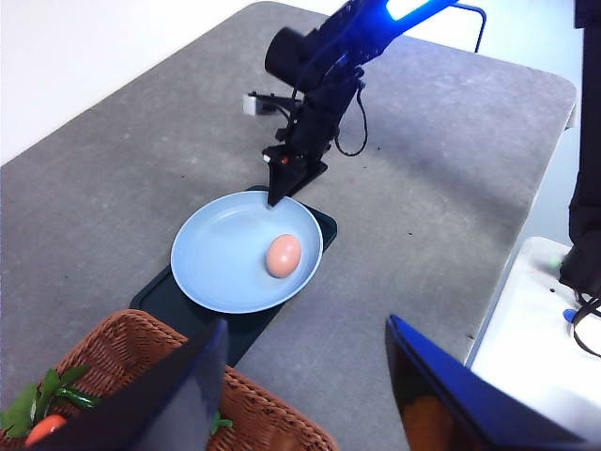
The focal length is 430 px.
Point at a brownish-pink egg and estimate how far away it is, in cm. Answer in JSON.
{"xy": [282, 255], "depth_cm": 55.4}
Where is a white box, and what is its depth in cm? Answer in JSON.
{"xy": [535, 329], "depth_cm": 51.5}
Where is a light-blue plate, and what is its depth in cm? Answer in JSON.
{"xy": [222, 269], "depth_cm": 58.0}
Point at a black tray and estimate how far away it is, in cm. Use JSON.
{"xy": [160, 290], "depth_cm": 56.4}
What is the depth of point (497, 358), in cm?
49.5
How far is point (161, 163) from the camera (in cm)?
73.2
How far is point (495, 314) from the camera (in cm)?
53.2
